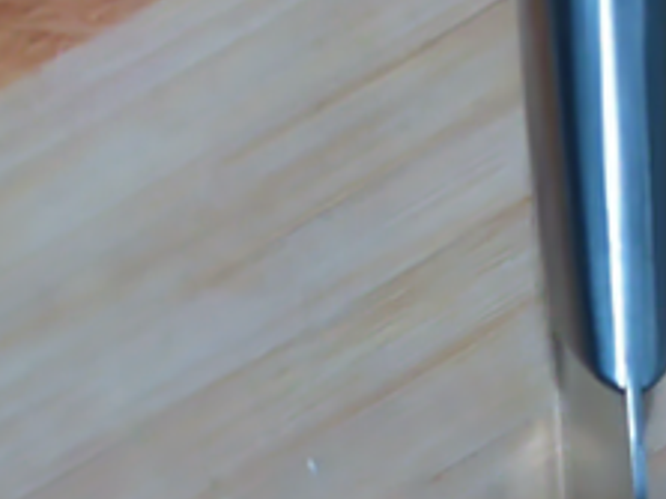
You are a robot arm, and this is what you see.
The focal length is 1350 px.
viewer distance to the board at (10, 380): 10.7 inches.
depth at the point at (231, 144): 10.9 inches.
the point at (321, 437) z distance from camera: 10.6 inches.
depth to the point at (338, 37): 11.0 inches.
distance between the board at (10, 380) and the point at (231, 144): 2.6 inches.
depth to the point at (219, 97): 11.0 inches.
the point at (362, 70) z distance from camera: 11.0 inches.
